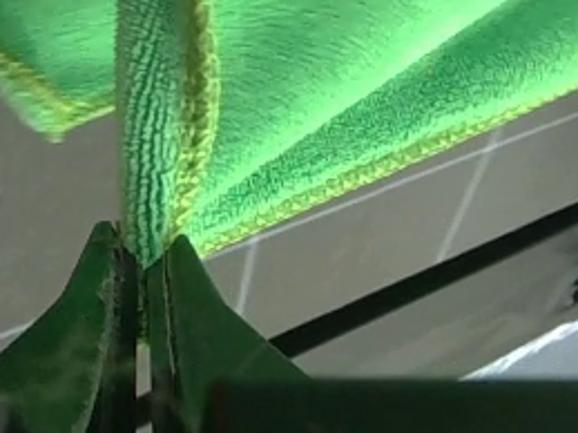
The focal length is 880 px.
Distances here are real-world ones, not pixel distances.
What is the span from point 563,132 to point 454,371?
0.607 ft

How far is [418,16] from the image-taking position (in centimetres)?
17.2

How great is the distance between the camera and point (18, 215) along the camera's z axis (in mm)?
226

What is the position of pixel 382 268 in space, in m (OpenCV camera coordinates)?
(0.038, 0.021, 0.376)

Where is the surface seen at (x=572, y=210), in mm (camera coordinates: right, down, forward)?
(139, -4, 459)

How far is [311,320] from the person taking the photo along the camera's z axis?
376 mm

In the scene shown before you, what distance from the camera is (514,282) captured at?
46.8 centimetres

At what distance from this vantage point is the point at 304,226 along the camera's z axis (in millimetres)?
314

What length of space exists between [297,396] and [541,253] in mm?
443

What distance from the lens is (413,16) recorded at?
0.17 metres

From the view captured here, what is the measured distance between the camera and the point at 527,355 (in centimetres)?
57.3

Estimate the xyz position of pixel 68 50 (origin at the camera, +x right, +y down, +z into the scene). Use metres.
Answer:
(-0.046, -0.034, 0.176)

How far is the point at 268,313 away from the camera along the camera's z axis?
0.35 meters

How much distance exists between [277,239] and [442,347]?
7.64 inches

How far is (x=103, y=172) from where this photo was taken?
234mm
